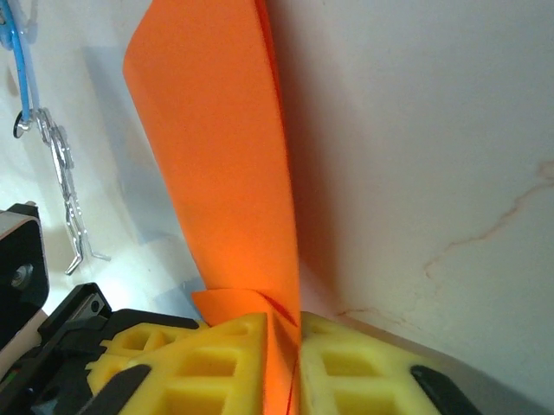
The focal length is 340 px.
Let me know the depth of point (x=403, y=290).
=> about 7.4 cm
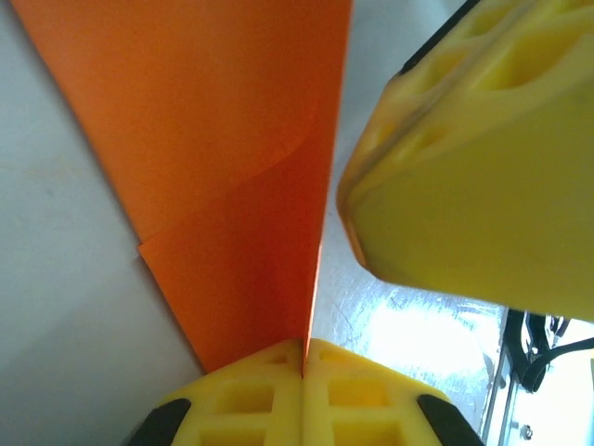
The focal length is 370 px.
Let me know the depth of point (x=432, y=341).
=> about 17.0 cm
